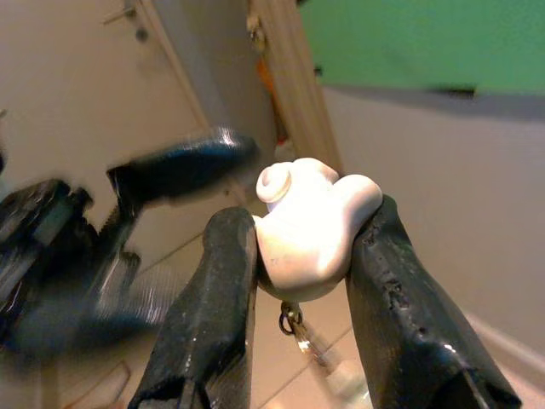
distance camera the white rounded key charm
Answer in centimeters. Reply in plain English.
The photo places the white rounded key charm at a depth of 8.6 centimeters.
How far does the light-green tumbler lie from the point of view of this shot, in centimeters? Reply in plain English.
I can't find the light-green tumbler in this picture.
